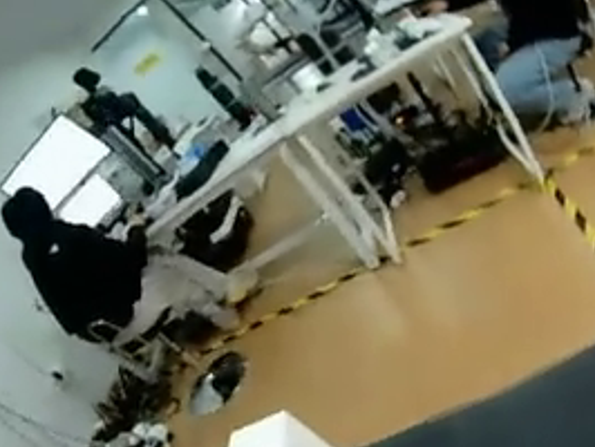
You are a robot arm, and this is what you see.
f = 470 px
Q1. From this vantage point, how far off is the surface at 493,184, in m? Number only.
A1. 2.002

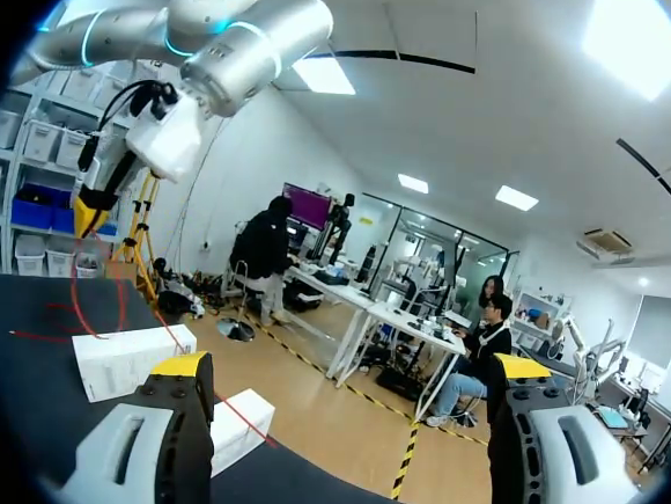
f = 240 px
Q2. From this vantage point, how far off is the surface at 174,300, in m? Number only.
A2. 1.577

